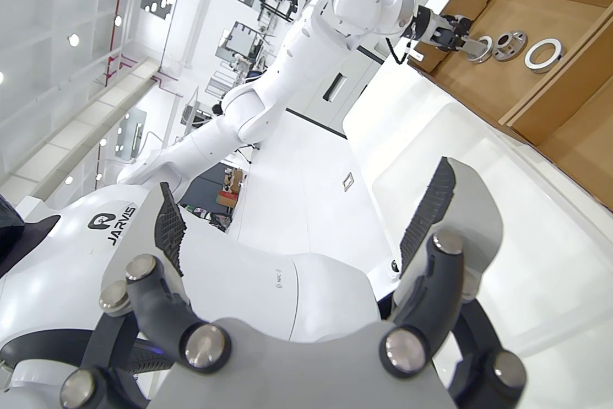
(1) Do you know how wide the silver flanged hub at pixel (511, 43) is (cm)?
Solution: Around 5.9 centimeters across.
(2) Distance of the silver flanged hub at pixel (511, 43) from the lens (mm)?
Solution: Somewhere near 414 millimeters.
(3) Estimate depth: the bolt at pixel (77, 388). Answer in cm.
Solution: I'd say 5.7 centimeters.
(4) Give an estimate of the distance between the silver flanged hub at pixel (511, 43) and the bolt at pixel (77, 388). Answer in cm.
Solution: They're about 59.3 centimeters apart.
